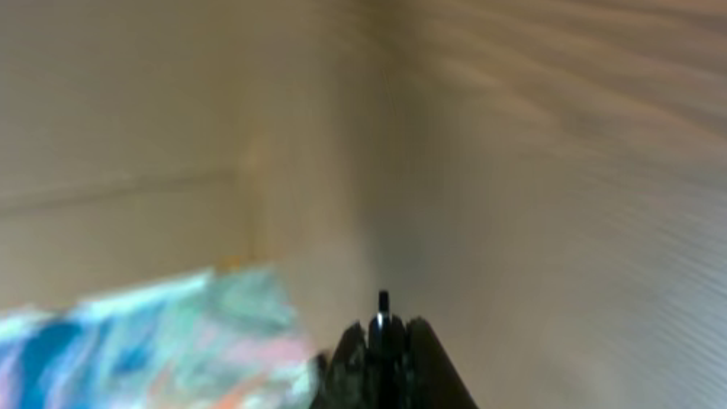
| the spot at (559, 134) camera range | 19 cm |
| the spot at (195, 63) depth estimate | 75 cm |
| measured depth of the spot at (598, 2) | 16 cm |
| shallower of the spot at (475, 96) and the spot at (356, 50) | The spot at (475, 96) |
